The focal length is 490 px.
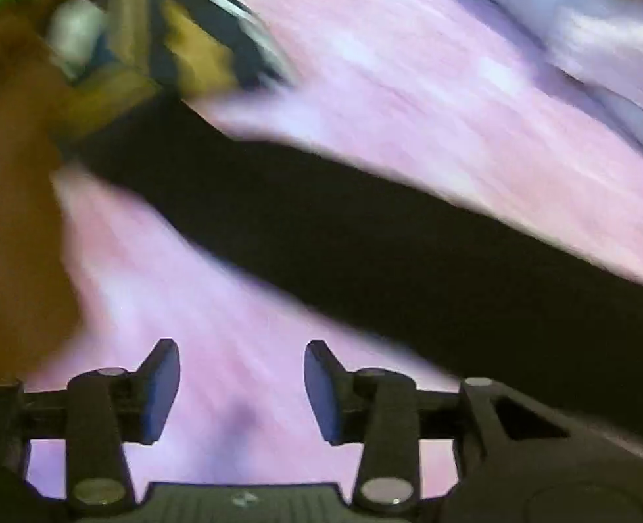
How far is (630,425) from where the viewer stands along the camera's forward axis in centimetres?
27.3

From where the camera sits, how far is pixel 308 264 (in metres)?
0.261

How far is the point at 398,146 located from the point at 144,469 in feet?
0.844

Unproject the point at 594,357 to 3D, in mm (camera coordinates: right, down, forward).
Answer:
(186, 65, 292)

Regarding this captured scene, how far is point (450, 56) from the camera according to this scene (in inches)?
16.66

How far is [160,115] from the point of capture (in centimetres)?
25.6

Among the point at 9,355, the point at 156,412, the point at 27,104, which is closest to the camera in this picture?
the point at 156,412

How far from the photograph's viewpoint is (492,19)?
49.4 cm

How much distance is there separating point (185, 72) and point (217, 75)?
22 mm

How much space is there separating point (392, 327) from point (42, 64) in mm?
230

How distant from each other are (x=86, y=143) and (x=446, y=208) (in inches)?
8.73

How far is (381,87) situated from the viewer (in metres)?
0.365

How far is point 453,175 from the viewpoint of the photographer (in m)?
0.336

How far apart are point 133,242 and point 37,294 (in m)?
0.062

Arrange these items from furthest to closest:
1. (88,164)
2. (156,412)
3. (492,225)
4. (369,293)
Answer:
(492,225), (369,293), (88,164), (156,412)

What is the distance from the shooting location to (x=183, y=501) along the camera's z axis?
61mm

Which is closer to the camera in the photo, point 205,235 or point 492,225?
point 205,235

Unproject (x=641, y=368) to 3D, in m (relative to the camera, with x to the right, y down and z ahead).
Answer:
(0.237, 0.079, 0.301)

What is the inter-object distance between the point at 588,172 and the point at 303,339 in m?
0.323

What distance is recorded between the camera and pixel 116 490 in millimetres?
61

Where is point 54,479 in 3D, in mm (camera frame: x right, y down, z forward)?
(-99, 86, 157)

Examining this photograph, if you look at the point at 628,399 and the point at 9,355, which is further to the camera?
the point at 628,399

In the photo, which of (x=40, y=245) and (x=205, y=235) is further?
(x=205, y=235)
